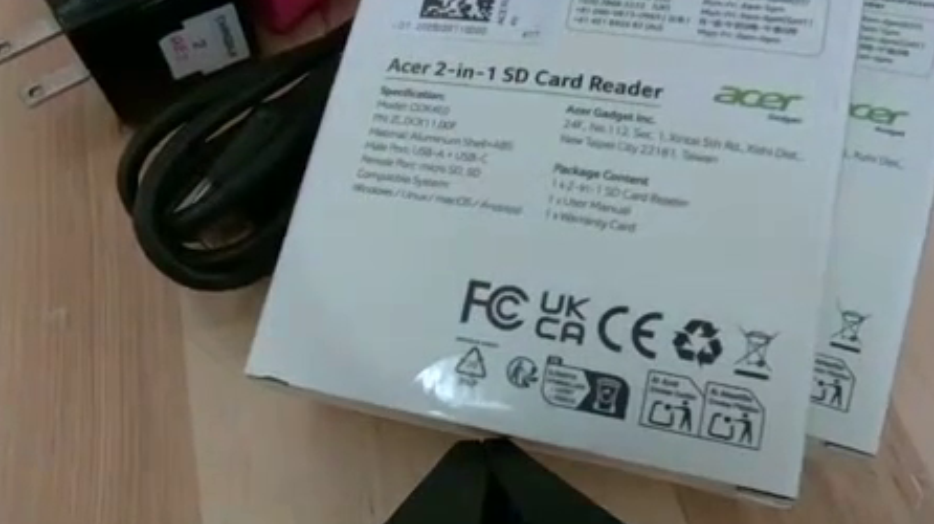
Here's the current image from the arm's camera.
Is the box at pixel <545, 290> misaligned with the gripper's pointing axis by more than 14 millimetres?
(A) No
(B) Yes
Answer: B
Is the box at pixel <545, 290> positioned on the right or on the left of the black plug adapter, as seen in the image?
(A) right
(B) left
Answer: A
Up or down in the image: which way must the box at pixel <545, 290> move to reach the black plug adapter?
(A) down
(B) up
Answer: B
